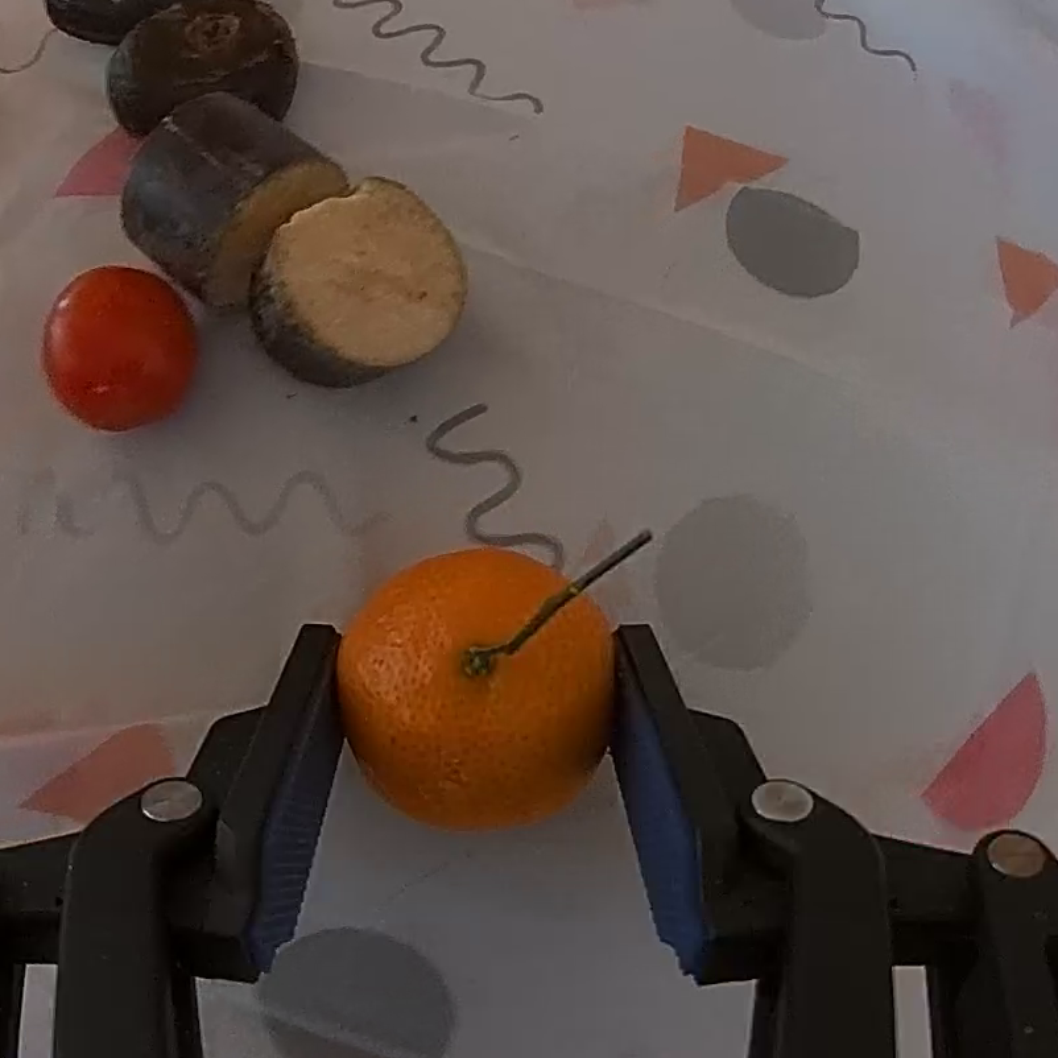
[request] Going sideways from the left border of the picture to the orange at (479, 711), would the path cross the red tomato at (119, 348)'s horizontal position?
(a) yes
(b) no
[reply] (a)
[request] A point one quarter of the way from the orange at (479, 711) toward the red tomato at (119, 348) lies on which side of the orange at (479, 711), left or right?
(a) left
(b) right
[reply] (a)
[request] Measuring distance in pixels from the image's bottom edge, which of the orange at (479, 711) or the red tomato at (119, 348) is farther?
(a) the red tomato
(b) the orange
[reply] (a)
